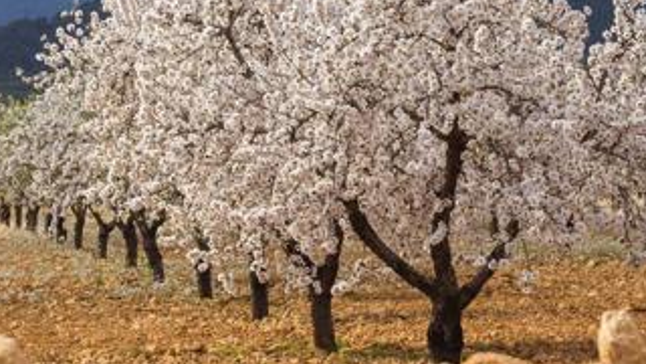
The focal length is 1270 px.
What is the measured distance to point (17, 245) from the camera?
71256 mm

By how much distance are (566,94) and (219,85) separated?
5782 millimetres

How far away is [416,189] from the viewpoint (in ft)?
63.8

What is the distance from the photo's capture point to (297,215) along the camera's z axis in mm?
19395

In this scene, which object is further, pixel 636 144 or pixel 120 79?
pixel 120 79

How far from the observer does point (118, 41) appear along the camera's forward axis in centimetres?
3343

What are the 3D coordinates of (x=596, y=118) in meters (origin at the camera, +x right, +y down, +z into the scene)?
(4.08, -0.96, 18.70)

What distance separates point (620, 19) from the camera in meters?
22.6

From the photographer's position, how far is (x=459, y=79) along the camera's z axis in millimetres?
17944

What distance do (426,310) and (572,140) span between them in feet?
42.4

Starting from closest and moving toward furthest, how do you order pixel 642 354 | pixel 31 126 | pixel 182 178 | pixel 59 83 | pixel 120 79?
1. pixel 642 354
2. pixel 182 178
3. pixel 120 79
4. pixel 59 83
5. pixel 31 126

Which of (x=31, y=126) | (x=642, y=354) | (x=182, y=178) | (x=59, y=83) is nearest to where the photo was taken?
(x=642, y=354)

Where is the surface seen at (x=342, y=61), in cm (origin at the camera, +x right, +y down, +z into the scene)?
(28, -172, 1834)

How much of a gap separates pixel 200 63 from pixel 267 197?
487 cm

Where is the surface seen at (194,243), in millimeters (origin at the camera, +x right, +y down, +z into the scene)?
(-2935, 1422, 29519)

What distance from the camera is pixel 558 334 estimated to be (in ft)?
81.3

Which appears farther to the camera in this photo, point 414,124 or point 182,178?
point 182,178

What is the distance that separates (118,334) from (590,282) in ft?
45.6

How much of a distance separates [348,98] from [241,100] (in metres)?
2.80

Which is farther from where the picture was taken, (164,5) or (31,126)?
(31,126)

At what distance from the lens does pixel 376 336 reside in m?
25.9

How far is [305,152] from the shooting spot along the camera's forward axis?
19392 mm

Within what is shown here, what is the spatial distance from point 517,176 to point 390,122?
7.01ft
